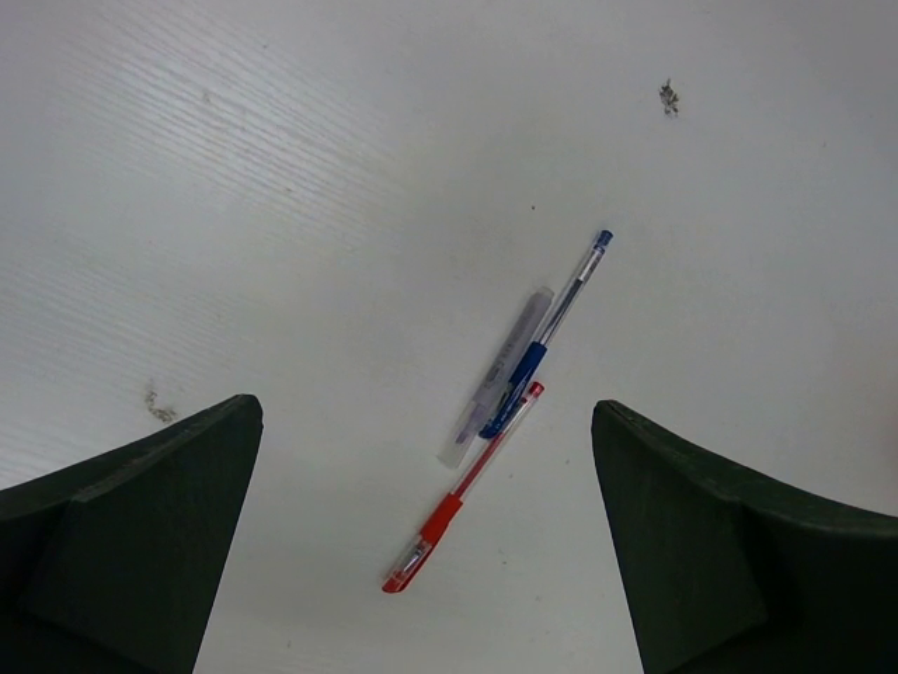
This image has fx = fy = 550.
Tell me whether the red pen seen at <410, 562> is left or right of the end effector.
My answer: left.
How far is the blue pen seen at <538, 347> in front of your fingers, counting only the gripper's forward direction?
12.6 cm in the pointing direction.
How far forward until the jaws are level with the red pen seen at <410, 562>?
About 2.1 cm.
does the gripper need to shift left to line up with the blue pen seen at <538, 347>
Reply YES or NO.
NO
